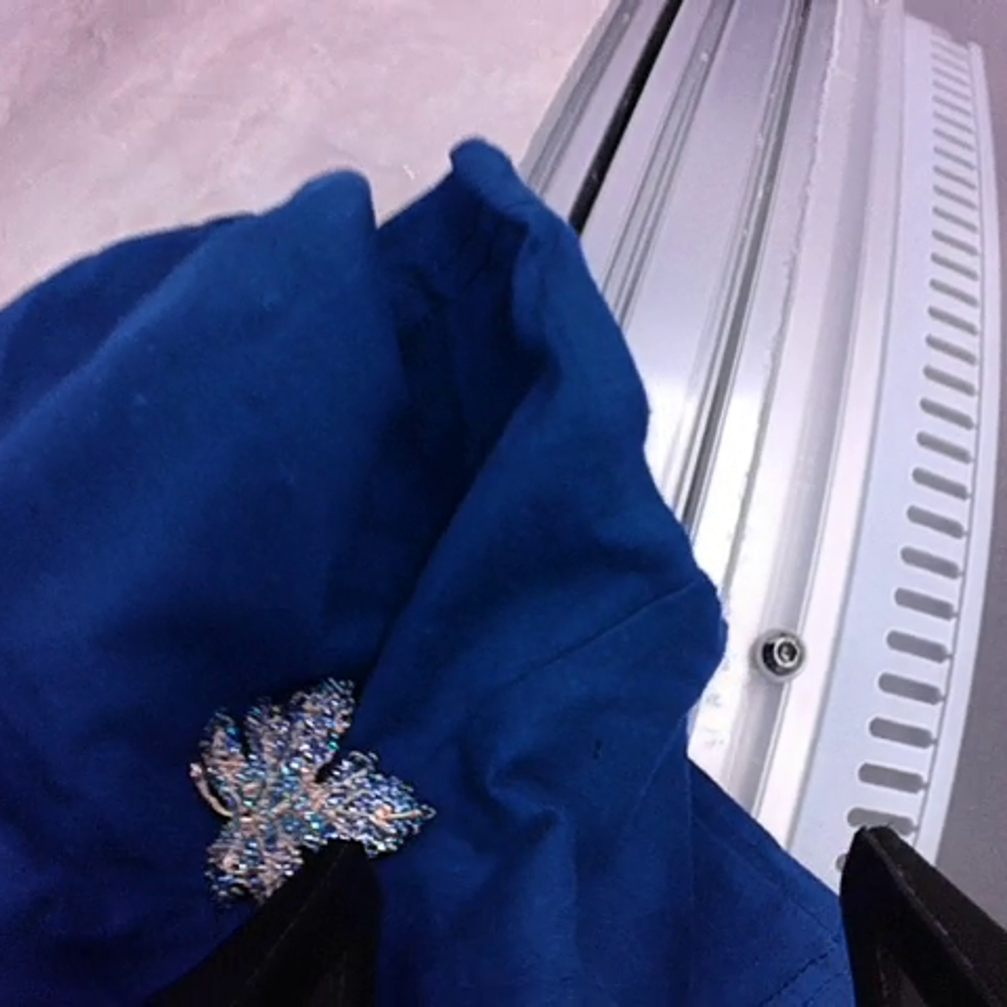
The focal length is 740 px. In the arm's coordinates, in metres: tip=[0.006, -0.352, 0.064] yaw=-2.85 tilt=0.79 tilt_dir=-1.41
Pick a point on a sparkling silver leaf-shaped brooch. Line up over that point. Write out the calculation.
Sparkling silver leaf-shaped brooch: at (303, 794)
Spot straight below the gripper: (595, 875)
Offset right in the image ≈ -0.043 m
Offset up in the image ≈ 0.009 m
Image right, in the arm's axes = (cos(yaw), sin(yaw)) = (cos(-2.85), sin(-2.85)) = (-0.958, -0.287)
Image up, in the arm's axes = (-sin(yaw), cos(yaw)) = (0.287, -0.958)
Move = offset right × image right + offset up × image up = -0.043 × (-0.958, -0.287) + 0.009 × (0.287, -0.958) = (0.044, 0.004) m
Target = tip + move = (0.006, -0.352) + (0.044, 0.004) = (0.050, -0.348) m
Length of the move = √(0.044² + 0.004²) = 0.044 m
Lined up before moving (within 0.02 m)? 0.044 ≥ 0.02, so no
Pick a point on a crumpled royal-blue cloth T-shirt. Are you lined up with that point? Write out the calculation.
Crumpled royal-blue cloth T-shirt: at (177, 483)
Spot straight below the gripper: (595, 875)
Offset right in the image ≈ -0.060 m
Offset up in the image ≈ 0.050 m
Image right, in the arm's axes = (cos(yaw), sin(yaw)) = (cos(-2.85), sin(-2.85)) = (-0.958, -0.287)
Image up, in the arm's axes = (-sin(yaw), cos(yaw)) = (0.287, -0.958)
Move = offset right × image right + offset up × image up = -0.060 × (-0.958, -0.287) + 0.050 × (0.287, -0.958) = (0.072, -0.031) m
Target = tip + move = (0.006, -0.352) + (0.072, -0.031) = (0.078, -0.383) m
Length of the move = √(0.072² + (-0.031)²) = 0.078 m
Lined up (within 0.02 m)? 0.078 ≥ 0.02, so no
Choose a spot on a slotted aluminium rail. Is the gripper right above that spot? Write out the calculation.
Slotted aluminium rail: at (848, 420)
Spot straight below the gripper: (595, 875)
Offset right in the image ≈ 0.070 m
Offset up in the image ≈ 0.098 m
Image right, in the arm's axes = (cos(yaw), sin(yaw)) = (cos(-2.85), sin(-2.85)) = (-0.958, -0.287)
Image up, in the arm's axes = (-sin(yaw), cos(yaw)) = (0.287, -0.958)
Move = offset right × image right + offset up × image up = 0.070 × (-0.958, -0.287) + 0.098 × (0.287, -0.958) = (-0.039, -0.114) m
Target = tip + move = (0.006, -0.352) + (-0.039, -0.114) = (-0.033, -0.466) m
Length of the move = √((-0.039)² + (-0.114)²) = 0.120 m
Lined up (within 0.02 m)? 0.120 ≥ 0.02, so no
